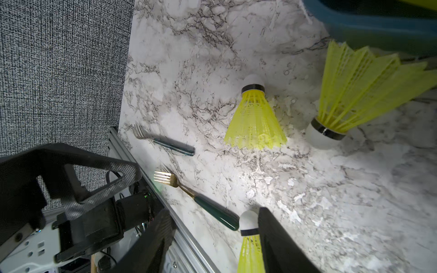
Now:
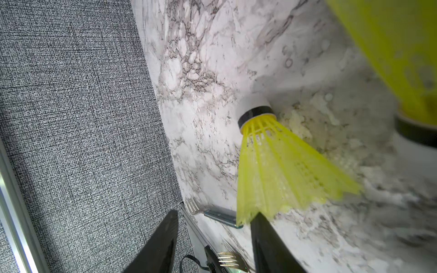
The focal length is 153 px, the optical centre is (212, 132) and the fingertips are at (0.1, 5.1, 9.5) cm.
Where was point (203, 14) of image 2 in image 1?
out of view
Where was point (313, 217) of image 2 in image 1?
[250, 156]
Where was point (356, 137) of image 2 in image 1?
[292, 124]
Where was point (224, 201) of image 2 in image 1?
[182, 136]
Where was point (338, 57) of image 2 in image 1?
[307, 86]
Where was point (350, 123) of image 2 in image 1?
[294, 117]
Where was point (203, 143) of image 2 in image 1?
[185, 84]
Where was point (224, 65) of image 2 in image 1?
[245, 41]
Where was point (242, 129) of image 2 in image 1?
[244, 93]
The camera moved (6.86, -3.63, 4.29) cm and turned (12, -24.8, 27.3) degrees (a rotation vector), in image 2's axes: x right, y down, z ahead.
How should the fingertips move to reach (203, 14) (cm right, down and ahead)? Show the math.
Same point in image 1: out of view, so can't triangulate
Depth by eye ≈ 16.2 cm
Right of the camera ≈ -0.9 cm
Down from the camera ≈ -11.7 cm
From the fingertips = (right, down, depth) - fingertips = (-0.9, -11.7, 16.2) - (0.1, 5.1, 9.5) = (-1.0, -16.8, 6.7) cm
Is that point where the fingertips would close? no
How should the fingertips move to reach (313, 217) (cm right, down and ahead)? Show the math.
Same point in image 1: (250, 156)
Lens distortion: small
Without the rotation = (250, 156) rotated by (-12, 24.8, -27.3) degrees = (356, 154)
Shift in y = 154 - 217 = -63 px
Pixels from centre = 154 - 132 = 22 px
Depth = (focal length × move down - pixels from centre × move ahead) / shift = (153 × (-3.63) - 22 × 4.29) / (-63) = (-555.39 - 94.38) / (-63) = -649.77 / (-63) = 10.3 cm
Right of the camera ≈ 6.8 cm
Down from the camera ≈ 5.4 cm
From the fingertips = (right, down, depth) - fingertips = (6.8, 5.4, 10.3) - (0.1, 5.1, 9.5) = (6.7, 0.3, 0.8) cm
Is that point where the fingertips would close? no
